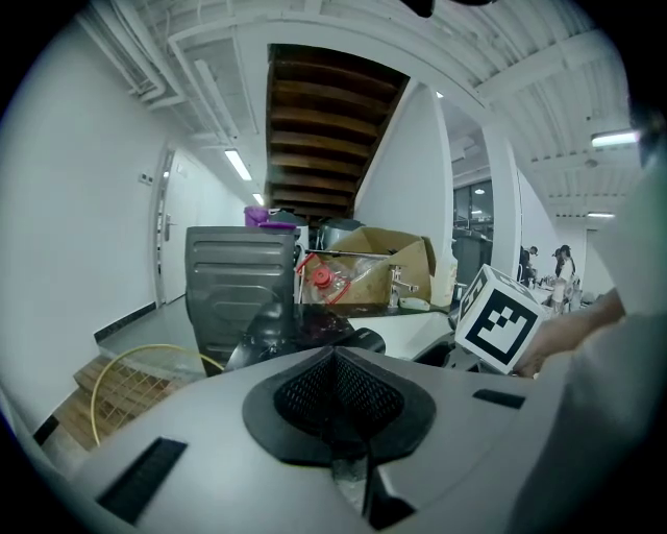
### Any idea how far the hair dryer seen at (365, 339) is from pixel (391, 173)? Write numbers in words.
Seventy-five inches.

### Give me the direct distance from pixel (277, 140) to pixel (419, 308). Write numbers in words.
Seventy-nine inches.

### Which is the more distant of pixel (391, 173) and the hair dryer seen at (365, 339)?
Pixel (391, 173).

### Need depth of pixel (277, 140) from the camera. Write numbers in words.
Fifty-five inches.

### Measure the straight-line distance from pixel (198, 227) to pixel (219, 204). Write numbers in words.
One hundred sixteen inches.

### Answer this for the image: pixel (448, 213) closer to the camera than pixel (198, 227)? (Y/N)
N.

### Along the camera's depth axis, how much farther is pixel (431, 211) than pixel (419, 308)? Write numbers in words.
Nineteen inches.

